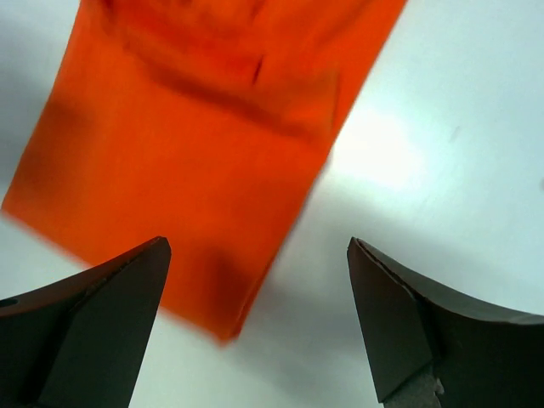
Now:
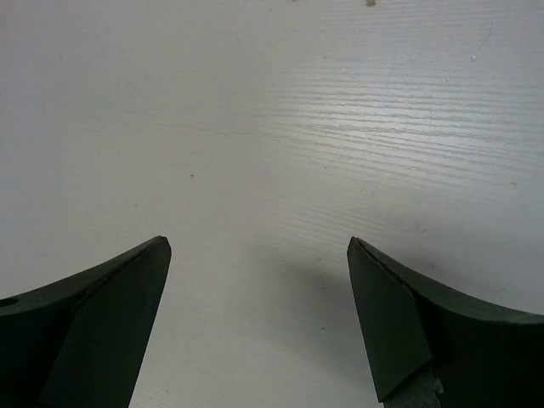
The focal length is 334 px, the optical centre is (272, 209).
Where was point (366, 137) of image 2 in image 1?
hidden
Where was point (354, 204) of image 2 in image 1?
hidden
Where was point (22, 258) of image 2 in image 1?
out of view
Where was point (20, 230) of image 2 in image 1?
out of view
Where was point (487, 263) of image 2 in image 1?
out of view
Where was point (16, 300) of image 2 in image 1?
on the gripper
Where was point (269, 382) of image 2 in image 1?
out of view
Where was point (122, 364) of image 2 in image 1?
on the gripper
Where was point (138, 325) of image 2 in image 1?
on the gripper
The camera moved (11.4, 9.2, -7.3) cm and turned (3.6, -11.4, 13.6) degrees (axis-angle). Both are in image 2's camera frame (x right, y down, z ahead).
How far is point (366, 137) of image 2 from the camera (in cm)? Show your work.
Same point in image 1: hidden, so can't triangulate
Depth by eye ≈ 22.8 cm
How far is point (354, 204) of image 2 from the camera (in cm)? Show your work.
Same point in image 1: hidden, so can't triangulate
Depth by eye ≈ 23.4 cm
